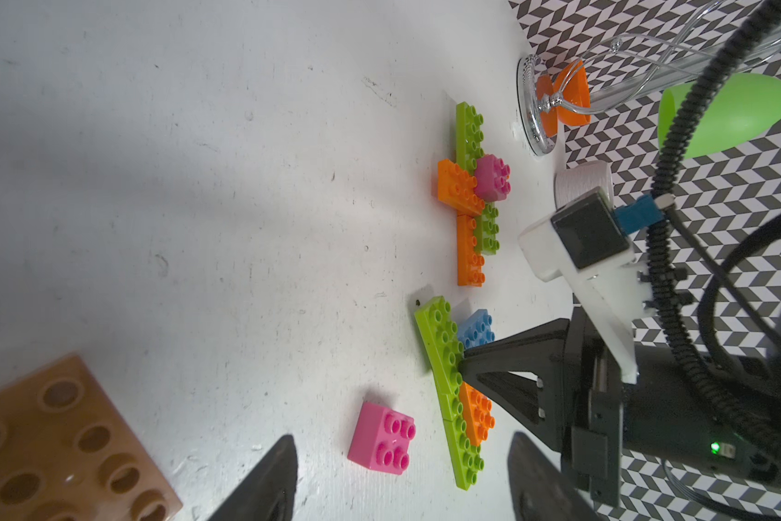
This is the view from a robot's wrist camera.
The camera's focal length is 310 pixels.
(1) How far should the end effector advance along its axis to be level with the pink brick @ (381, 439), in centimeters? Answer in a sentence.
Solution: To be level with the pink brick @ (381, 439), the gripper must still advance 5.6 cm.
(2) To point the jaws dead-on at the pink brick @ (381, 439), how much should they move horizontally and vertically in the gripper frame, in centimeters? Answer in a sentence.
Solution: The gripper should go 0.2 cm to the left and 8.2 cm down.
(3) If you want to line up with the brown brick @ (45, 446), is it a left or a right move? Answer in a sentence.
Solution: For alignment with the brown brick @ (45, 446), the direction of travel is left.
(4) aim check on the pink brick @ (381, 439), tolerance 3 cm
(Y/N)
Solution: N
